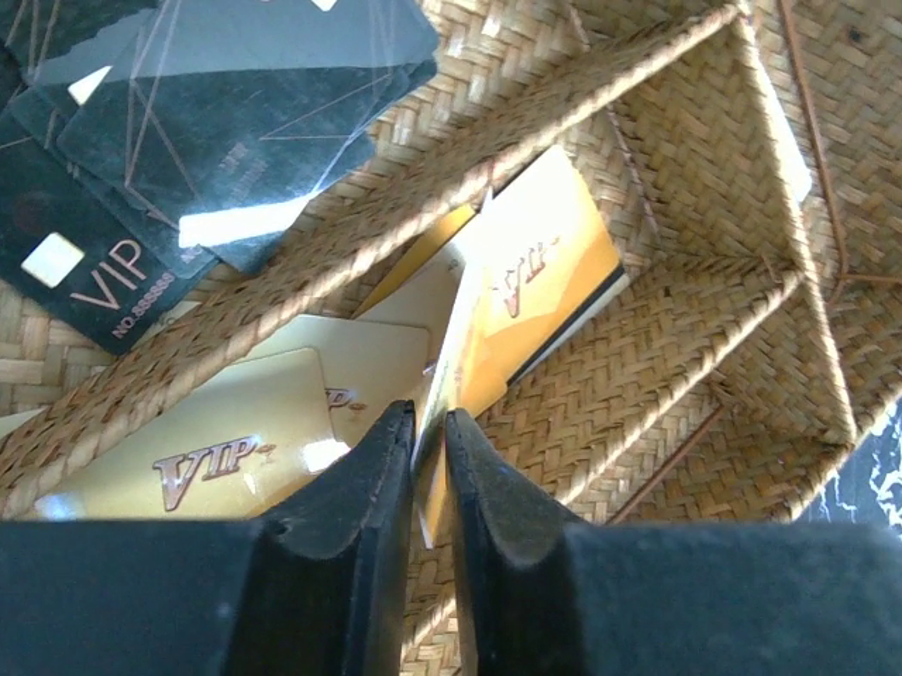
Hooking the wicker tray at (866, 211) and towing it rightward across the picture would take it which way, away from the centre or toward the centre?
a) toward the centre b) away from the centre
b
Turned upside down by a half turn, would the image show the wicker tray at (866, 211) in its left half?
a) no b) yes
b
